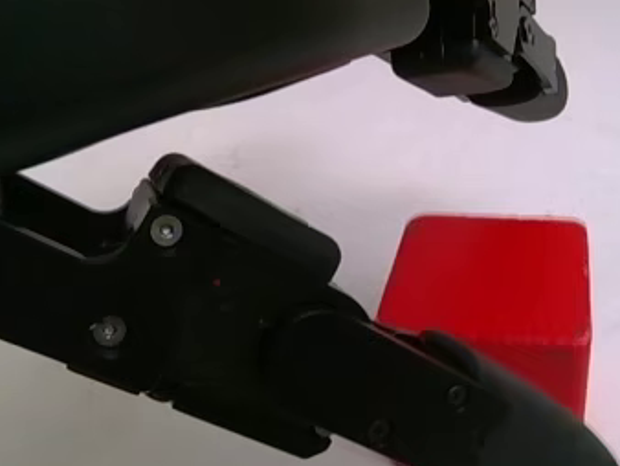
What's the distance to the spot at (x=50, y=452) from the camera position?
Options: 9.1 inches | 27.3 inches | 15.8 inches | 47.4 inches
9.1 inches

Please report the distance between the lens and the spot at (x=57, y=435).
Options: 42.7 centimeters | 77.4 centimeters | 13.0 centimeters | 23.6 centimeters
23.6 centimeters

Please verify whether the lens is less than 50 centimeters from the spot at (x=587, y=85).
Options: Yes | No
Yes

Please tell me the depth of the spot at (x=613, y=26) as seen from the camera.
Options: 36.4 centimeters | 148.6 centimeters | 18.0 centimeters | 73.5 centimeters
36.4 centimeters

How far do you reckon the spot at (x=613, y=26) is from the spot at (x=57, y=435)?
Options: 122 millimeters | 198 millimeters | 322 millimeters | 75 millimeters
322 millimeters

